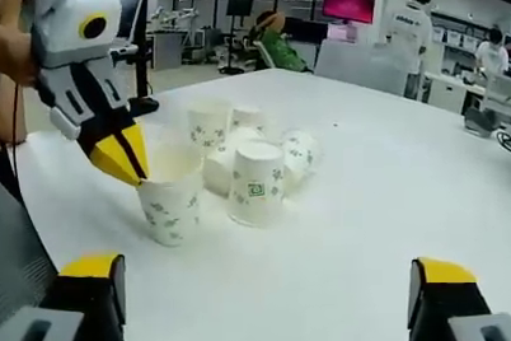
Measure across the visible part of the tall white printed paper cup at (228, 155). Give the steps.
Real size ≈ 10.2 cm
Edges: (208, 189), (247, 127)
Size in the image = √((247 - 208)² + (189 - 127)²) = 73 px
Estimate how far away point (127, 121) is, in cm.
22.2
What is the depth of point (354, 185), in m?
0.401
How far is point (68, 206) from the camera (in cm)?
27.3
